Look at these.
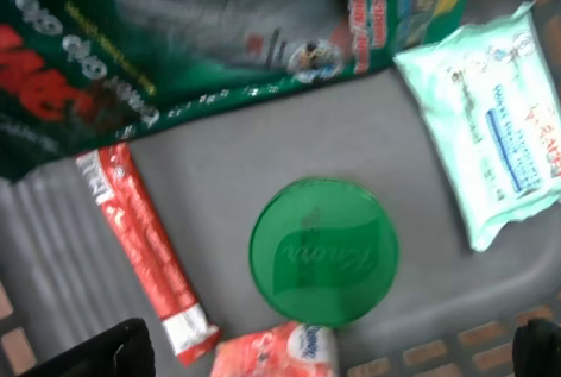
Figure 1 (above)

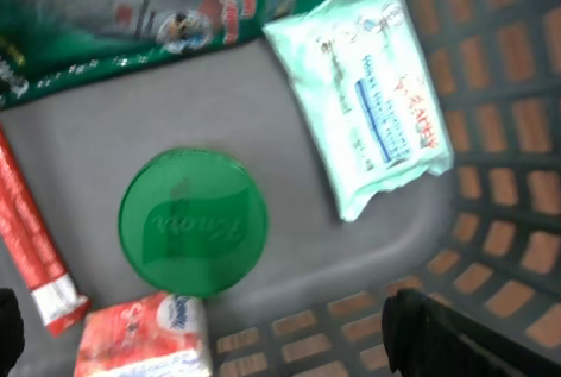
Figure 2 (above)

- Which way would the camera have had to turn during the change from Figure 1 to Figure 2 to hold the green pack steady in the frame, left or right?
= left
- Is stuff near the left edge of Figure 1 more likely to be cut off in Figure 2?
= yes
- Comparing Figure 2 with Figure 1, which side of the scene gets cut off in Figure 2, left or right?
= left
